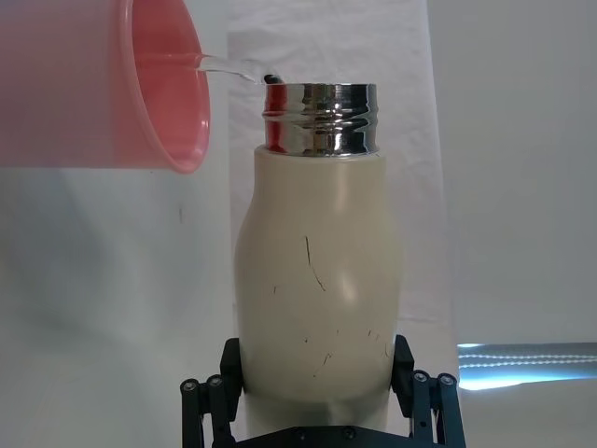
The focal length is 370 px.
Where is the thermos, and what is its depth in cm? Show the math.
Pixel: (320, 280)
Opposite edges: (308, 402), (331, 84)
Span in pixels = sqrt((331 - 308)**2 + (402 - 84)**2) = 319 px
True span ~ 11.7 cm
Distance from the camera = focal length * true span / span in pixels = 370 * 11.7 / 319 = 13.6 cm
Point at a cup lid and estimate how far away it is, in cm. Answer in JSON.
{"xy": [103, 84], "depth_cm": 10.2}
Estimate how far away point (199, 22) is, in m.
0.41
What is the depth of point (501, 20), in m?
0.76
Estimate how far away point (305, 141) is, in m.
0.12
